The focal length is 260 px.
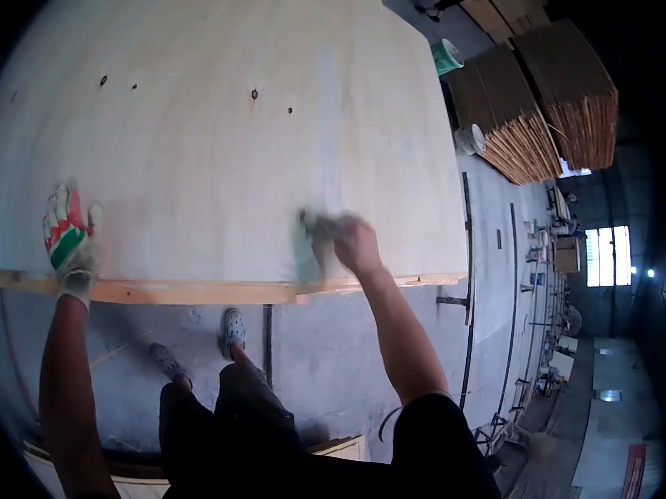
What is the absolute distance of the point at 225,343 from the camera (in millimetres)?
1198

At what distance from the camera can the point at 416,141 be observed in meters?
0.751

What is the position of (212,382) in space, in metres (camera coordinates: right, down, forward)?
(-0.651, 0.703, 1.112)

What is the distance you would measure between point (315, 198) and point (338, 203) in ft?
0.195

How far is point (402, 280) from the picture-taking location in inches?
26.20

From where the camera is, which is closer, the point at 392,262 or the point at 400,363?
the point at 400,363

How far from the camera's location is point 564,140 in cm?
191.5

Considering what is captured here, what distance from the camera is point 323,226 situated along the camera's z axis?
50.8 centimetres

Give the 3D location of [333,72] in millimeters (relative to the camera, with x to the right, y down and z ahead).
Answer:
(-7, -486, 578)

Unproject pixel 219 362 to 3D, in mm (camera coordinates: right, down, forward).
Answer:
(-622, 604, 1184)

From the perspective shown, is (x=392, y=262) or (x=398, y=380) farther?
(x=392, y=262)

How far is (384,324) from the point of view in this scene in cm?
42.2

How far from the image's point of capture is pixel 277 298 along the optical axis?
481 millimetres

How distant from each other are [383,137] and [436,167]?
0.255 meters

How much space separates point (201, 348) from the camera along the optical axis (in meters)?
1.138

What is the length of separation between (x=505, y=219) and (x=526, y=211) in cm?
138.5

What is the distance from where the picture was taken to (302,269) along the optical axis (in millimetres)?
514

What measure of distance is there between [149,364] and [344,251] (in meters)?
1.154

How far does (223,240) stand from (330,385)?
148.0 cm

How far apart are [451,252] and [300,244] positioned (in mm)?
571
